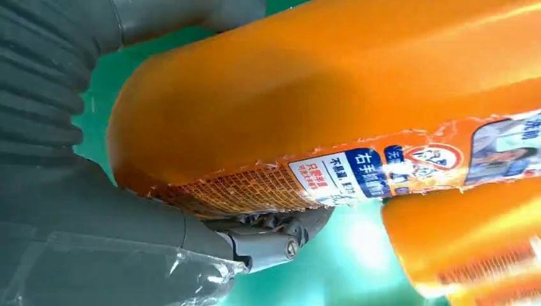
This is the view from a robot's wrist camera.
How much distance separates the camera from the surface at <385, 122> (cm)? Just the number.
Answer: 7.9
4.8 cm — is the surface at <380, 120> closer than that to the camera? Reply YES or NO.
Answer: NO.
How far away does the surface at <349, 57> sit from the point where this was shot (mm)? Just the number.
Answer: 77
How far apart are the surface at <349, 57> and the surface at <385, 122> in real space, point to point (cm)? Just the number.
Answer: 2.1
